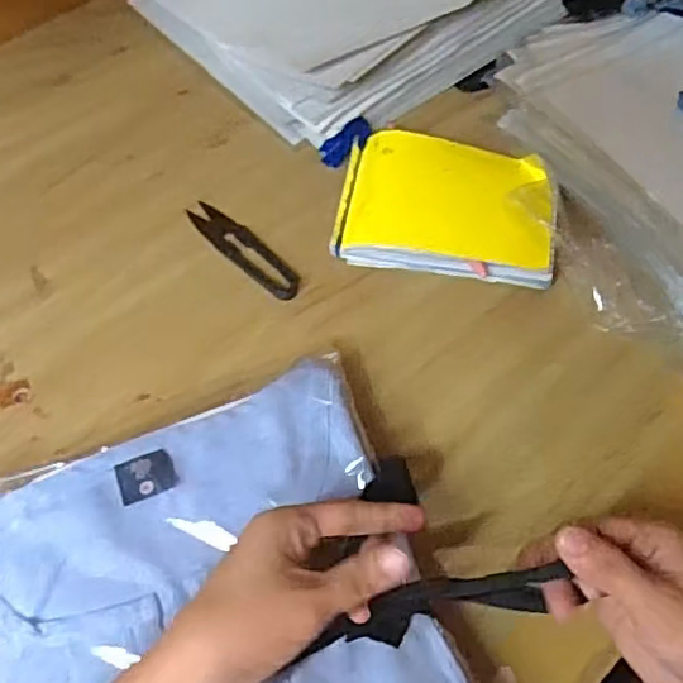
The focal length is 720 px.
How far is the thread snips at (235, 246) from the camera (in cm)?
47.7
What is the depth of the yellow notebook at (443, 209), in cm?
49.0
